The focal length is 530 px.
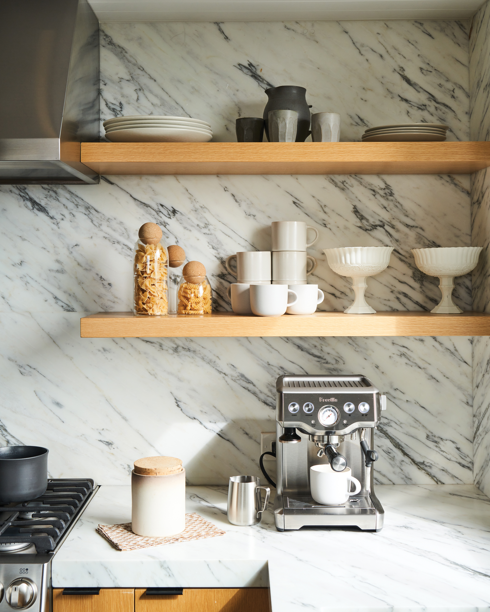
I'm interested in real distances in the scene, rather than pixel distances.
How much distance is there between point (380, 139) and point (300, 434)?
0.87 meters

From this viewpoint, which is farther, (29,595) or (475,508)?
(475,508)

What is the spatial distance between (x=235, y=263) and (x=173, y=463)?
0.65m

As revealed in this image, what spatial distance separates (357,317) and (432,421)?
52 cm

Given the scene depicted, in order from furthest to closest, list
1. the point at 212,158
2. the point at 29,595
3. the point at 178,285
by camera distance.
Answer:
the point at 178,285 > the point at 212,158 > the point at 29,595

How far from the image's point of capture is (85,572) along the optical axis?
1.21 meters

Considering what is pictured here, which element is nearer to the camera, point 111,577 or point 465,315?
point 111,577

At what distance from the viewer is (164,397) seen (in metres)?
1.72

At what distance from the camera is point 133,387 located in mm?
1715

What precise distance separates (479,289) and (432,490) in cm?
65

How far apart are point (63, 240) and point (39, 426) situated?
0.60 meters

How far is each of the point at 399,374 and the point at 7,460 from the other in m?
1.18

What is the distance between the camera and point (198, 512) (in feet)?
4.89

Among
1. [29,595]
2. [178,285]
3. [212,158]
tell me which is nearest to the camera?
[29,595]

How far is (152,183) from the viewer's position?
1700 mm

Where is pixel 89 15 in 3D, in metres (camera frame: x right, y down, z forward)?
(-0.45, -0.85, 1.55)

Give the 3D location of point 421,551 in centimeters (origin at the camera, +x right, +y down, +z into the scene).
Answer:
(42, 59, 126)

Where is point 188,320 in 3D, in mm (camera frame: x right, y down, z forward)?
(-151, 39, 1426)

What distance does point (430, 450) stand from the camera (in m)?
1.71

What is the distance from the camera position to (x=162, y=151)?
56.2 inches

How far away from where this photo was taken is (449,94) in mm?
1689

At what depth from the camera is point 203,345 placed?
1717 millimetres

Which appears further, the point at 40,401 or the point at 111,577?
the point at 40,401
